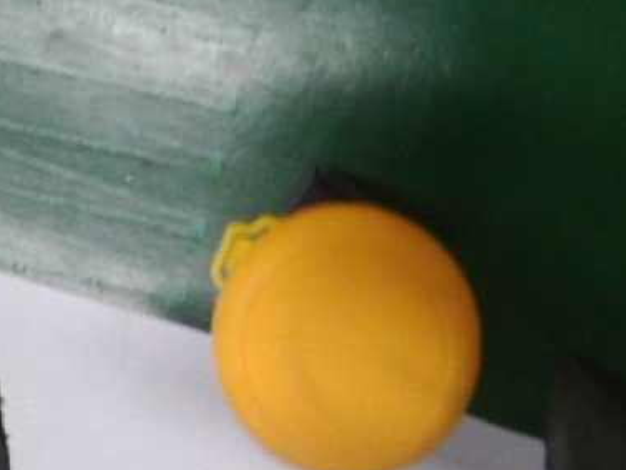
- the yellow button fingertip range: 1.2 in.
